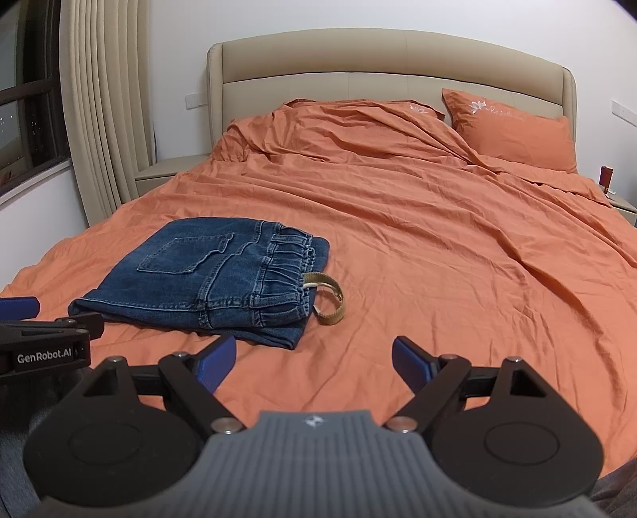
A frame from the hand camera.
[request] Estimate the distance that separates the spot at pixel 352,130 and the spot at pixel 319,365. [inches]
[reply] 34.1
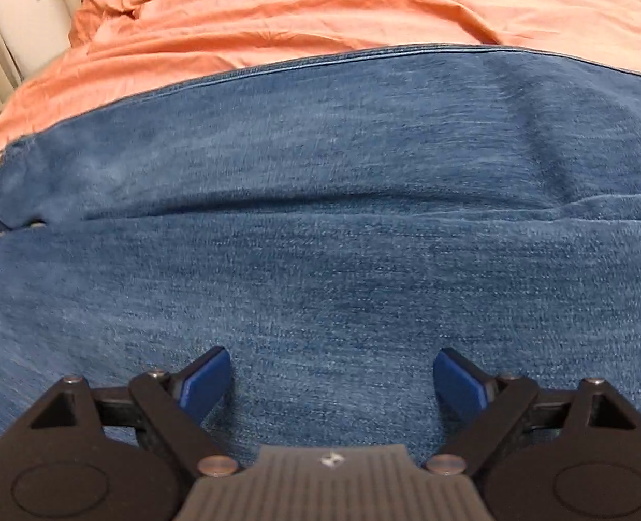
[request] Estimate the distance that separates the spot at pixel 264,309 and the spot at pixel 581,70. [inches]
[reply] 11.4
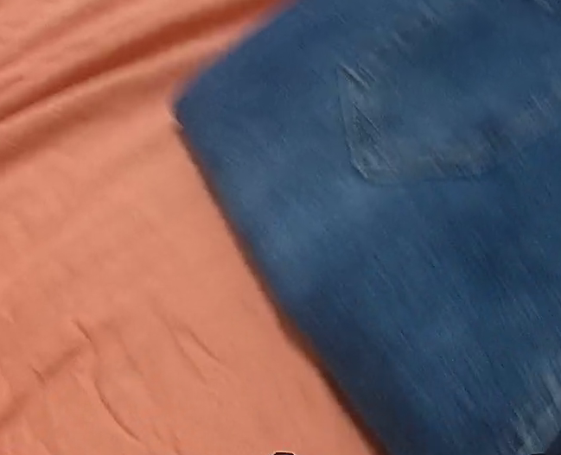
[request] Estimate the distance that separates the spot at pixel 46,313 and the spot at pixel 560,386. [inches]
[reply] 9.4
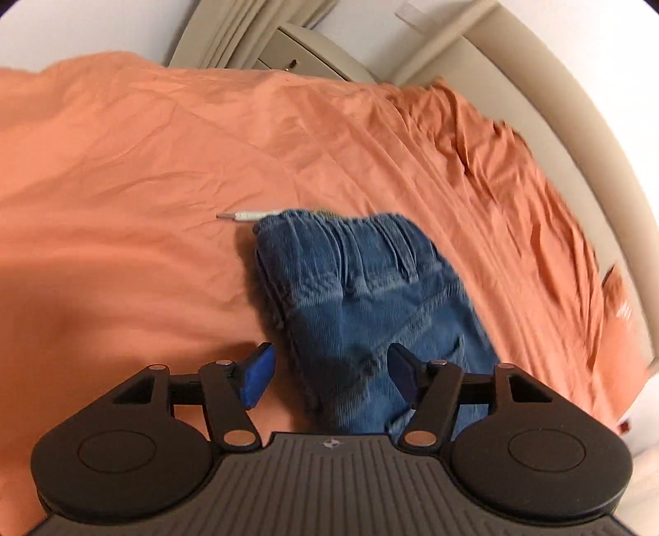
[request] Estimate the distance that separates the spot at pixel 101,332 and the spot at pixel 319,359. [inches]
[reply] 4.0
